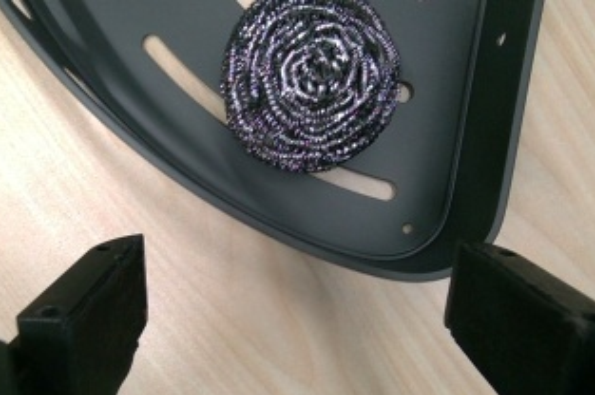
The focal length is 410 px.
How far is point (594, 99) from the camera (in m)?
0.17
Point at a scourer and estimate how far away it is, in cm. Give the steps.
Position in the image: (312, 80)
Opposite edges: (221, 86), (400, 86)
Size in the image = 400 - 221 = 179 px
True size ≈ 5.8 cm
Distance from the camera = focal length · true size / size in the image = 410 · 5.8 / 179 = 13.3 cm
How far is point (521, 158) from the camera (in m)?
0.17
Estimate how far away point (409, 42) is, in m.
0.17
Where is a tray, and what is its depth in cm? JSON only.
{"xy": [470, 143], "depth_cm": 15.9}
